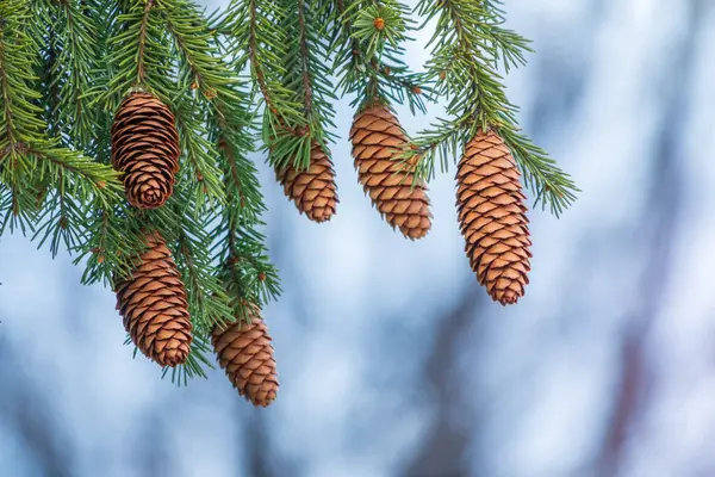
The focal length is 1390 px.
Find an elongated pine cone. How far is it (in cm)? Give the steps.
Location: (493, 217)
Opposite edges: (480, 132), (507, 303)
Span in pixels = sqrt((507 - 480)**2 + (303 - 132)**2) = 173 px
Actual span ~ 10.0 cm
Depth = focal length * actual span / span in pixels = 1390 * 10.0 / 173 = 80.3 cm
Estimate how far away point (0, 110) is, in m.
0.788
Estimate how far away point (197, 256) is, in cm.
91.6
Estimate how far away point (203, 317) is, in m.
0.894
